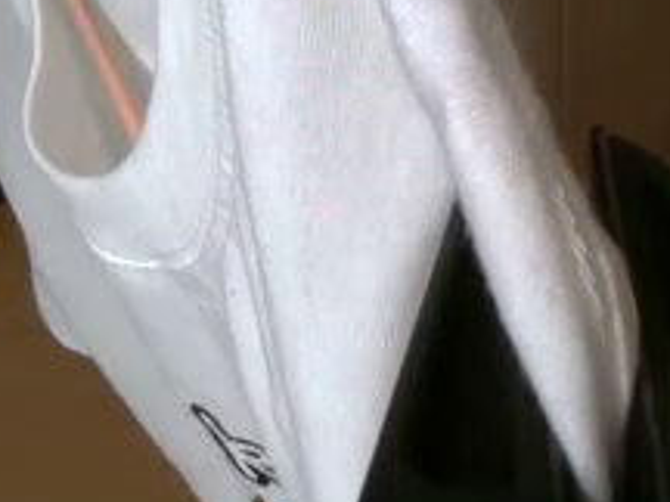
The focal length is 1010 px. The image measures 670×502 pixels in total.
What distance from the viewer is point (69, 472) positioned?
155.9cm

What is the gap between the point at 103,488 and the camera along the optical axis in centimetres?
153.2

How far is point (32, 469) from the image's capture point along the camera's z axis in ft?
5.166

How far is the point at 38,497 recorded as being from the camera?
153.7cm

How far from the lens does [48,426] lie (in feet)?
5.342
